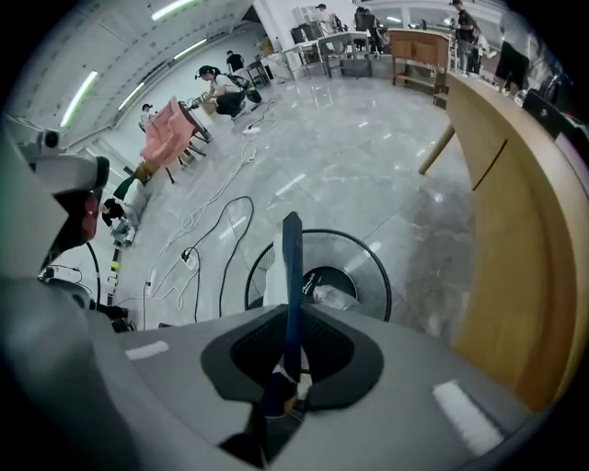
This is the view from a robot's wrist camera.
[request] So how far away from us is the spot at pixel [254, 131] in this picture? No need to be exact.
[reply] I'd say 1164mm.
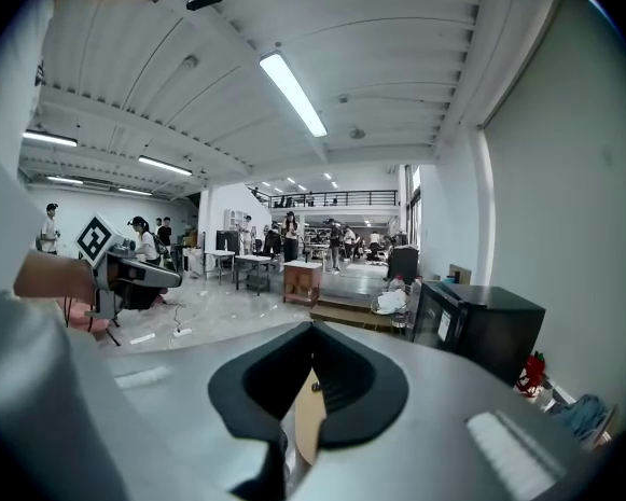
[request] So how far away from us is the spot at pixel [325, 143] in this picture? No need to be exact.
[reply] I'd say 2512mm.
